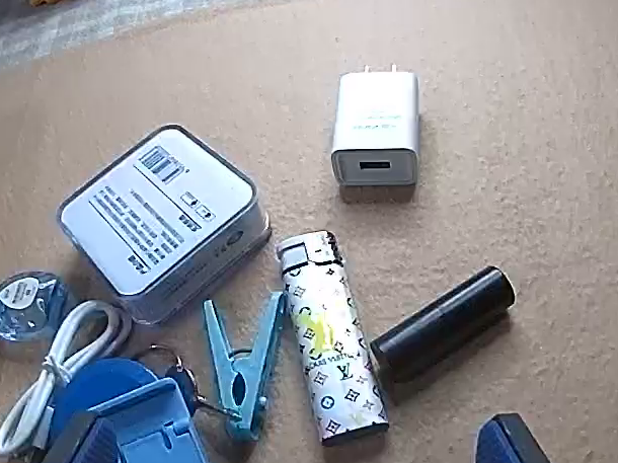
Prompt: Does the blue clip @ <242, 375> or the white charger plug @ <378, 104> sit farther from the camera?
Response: Probably the white charger plug.

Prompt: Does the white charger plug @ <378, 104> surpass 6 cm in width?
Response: no

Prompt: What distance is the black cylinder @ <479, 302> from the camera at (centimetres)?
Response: About 20.6 cm from the camera.

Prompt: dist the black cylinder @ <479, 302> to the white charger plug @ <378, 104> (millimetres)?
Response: Just about 97 mm.

